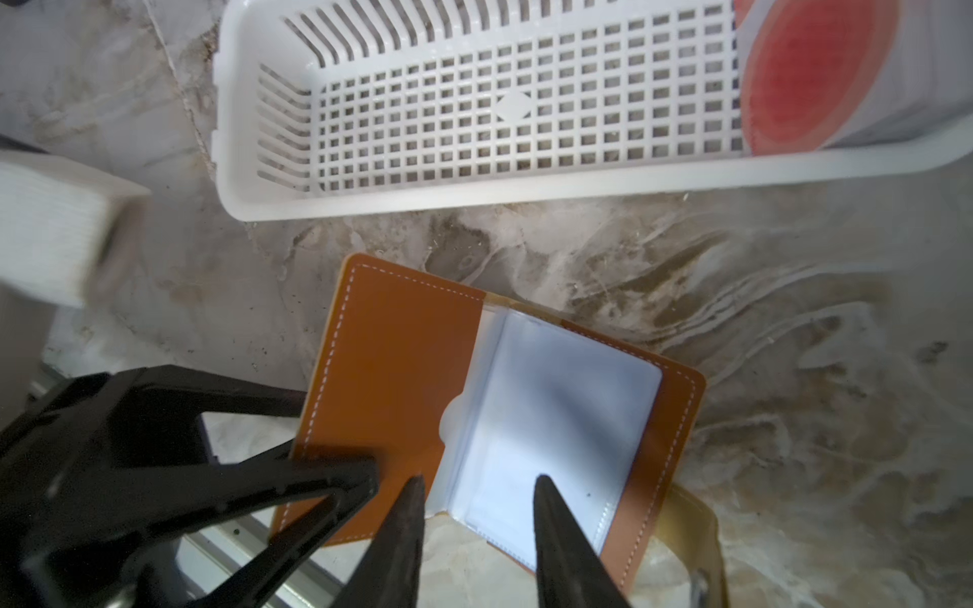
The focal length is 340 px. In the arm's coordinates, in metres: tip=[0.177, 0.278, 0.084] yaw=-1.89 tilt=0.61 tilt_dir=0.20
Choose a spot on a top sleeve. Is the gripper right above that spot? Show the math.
Top sleeve: pixel (558, 411)
Going straight down, the gripper lands at: (517, 433)
Gap right in the picture ≈ 0.018 m
Gap up in the picture ≈ 0.010 m
Picture right, in the arm's axes = (cos(yaw), sin(yaw)) = (cos(-1.89), sin(-1.89)) = (-0.314, -0.949)
Picture up, in the arm's axes = (-sin(yaw), cos(yaw)) = (0.949, -0.314)
Move = gap right × picture right + gap up × picture up = 0.018 × (-0.314, -0.949) + 0.010 × (0.949, -0.314) = (0.004, -0.020) m
Target = tip + move = (0.177, 0.278) + (0.004, -0.020) = (0.181, 0.258) m
Length of the move = √(0.004² + (-0.020)²) = 0.02040 m
Lined up (within 0.02 m)? 0.02040 ≥ 0.02, so no
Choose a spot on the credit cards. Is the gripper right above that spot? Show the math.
Credit cards: pixel (394, 370)
Going straight down, the gripper lands at: (517, 433)
Gap right in the picture ≈ -0.036 m
Gap up in the picture ≈ 0.029 m
Picture right, in the arm's axes = (cos(yaw), sin(yaw)) = (cos(-1.89), sin(-1.89)) = (-0.314, -0.949)
Picture up, in the arm's axes = (-sin(yaw), cos(yaw)) = (0.949, -0.314)
Move = gap right × picture right + gap up × picture up = -0.036 × (-0.314, -0.949) + 0.029 × (0.949, -0.314) = (0.039, 0.025) m
Target = tip + move = (0.177, 0.278) + (0.039, 0.025) = (0.216, 0.303) m
Length of the move = √(0.039² + 0.025²) = 0.046 m
Lined up (within 0.02 m)? 0.046 ≥ 0.02, so no
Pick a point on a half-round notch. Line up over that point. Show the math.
Half-round notch: pixel (448, 422)
Going straight down, the gripper lands at: (517, 433)
Gap right in the picture ≈ -0.027 m
Gap up in the picture ≈ 0.006 m
Picture right, in the arm's axes = (cos(yaw), sin(yaw)) = (cos(-1.89), sin(-1.89)) = (-0.314, -0.949)
Picture up, in the arm's axes = (-sin(yaw), cos(yaw)) = (0.949, -0.314)
Move = gap right × picture right + gap up × picture up = -0.027 × (-0.314, -0.949) + 0.006 × (0.949, -0.314) = (0.014, 0.024) m
Target = tip + move = (0.177, 0.278) + (0.014, 0.024) = (0.191, 0.302) m
Length of the move = √(0.014² + 0.024²) = 0.028 m
Lined up before the move (within 0.02 m)? 0.028 ≥ 0.02, so no
